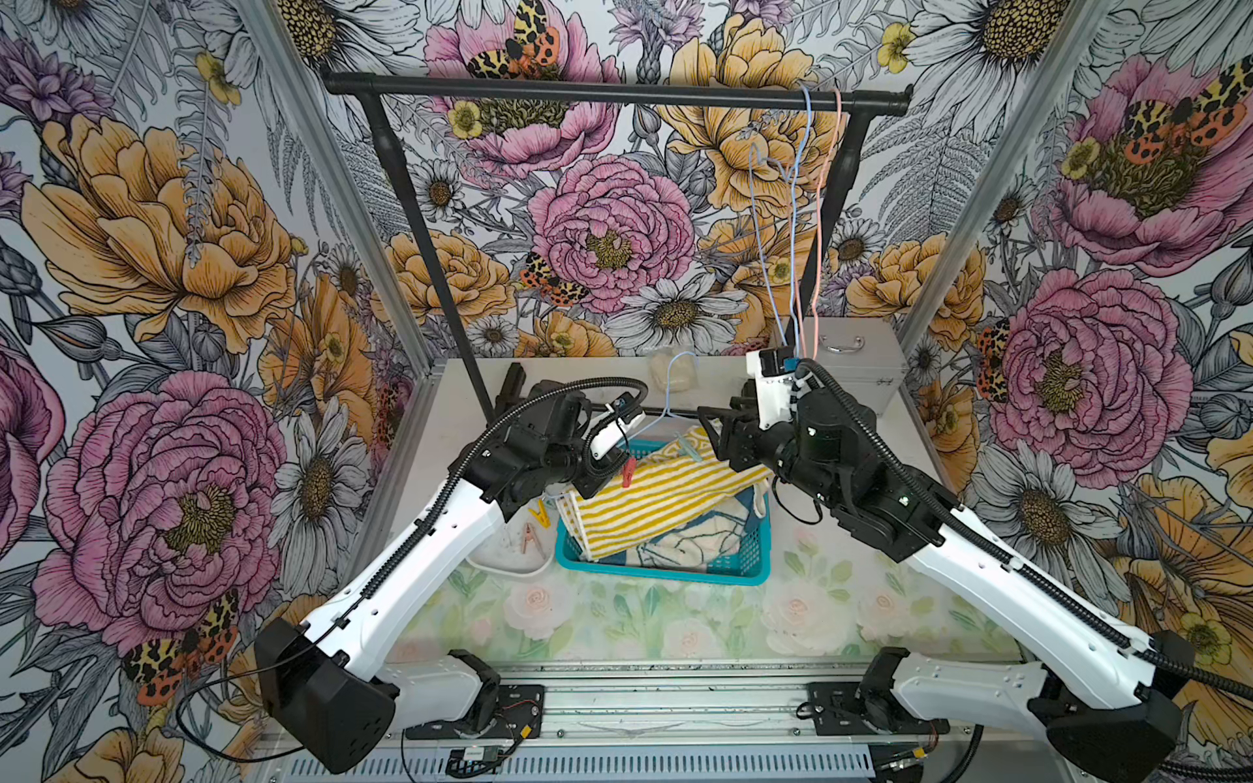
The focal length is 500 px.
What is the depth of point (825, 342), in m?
1.045
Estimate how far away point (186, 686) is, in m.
0.616
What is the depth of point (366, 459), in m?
1.019
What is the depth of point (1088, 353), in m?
0.744
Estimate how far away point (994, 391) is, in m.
0.939
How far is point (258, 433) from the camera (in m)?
0.731
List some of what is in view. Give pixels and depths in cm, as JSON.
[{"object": "pink clothespin on blue towel", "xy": [529, 532], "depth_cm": 93.3}]
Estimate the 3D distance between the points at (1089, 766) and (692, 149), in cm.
94.9
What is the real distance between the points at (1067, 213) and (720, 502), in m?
0.713
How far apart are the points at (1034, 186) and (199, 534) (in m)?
1.367
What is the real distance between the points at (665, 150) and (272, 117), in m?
0.627
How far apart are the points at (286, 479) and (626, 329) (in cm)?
73.7
